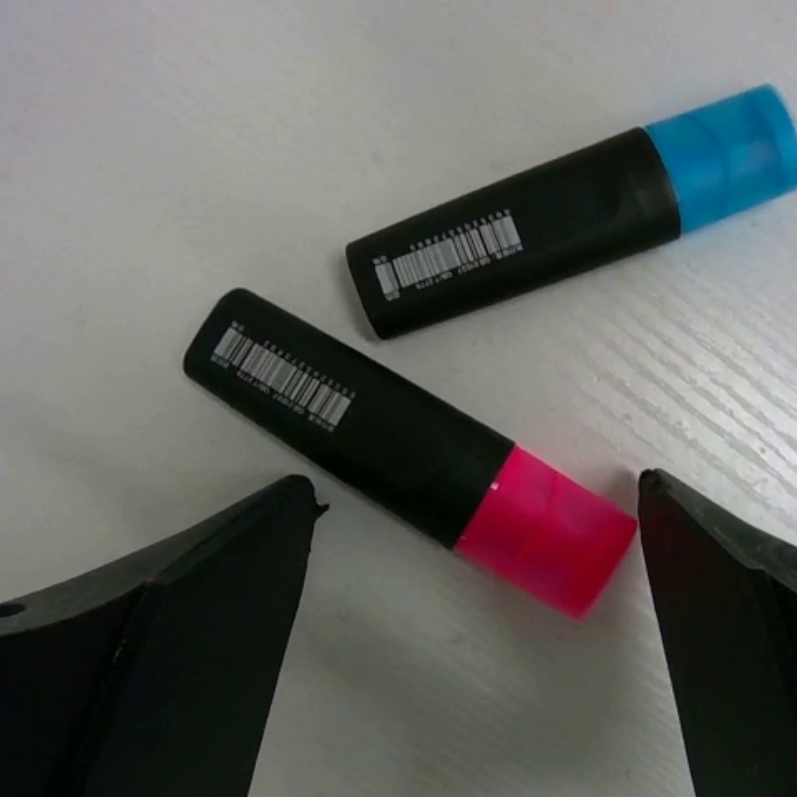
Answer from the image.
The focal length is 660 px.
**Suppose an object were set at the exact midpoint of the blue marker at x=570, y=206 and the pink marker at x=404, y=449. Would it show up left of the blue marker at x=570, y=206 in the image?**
yes

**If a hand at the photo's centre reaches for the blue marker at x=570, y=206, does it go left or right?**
right

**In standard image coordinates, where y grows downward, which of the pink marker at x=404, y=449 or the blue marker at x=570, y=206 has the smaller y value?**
the blue marker

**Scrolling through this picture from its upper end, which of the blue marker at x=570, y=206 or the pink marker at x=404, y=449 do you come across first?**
the blue marker

